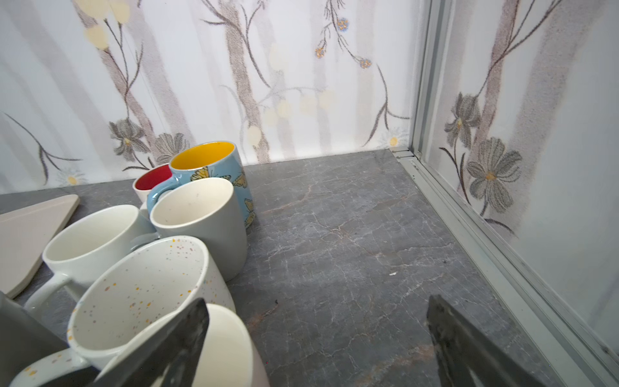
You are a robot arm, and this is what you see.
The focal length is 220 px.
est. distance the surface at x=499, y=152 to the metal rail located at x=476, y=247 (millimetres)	143
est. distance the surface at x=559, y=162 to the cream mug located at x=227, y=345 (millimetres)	357
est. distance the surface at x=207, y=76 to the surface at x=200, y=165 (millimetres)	253
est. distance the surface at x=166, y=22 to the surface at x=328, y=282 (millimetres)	534
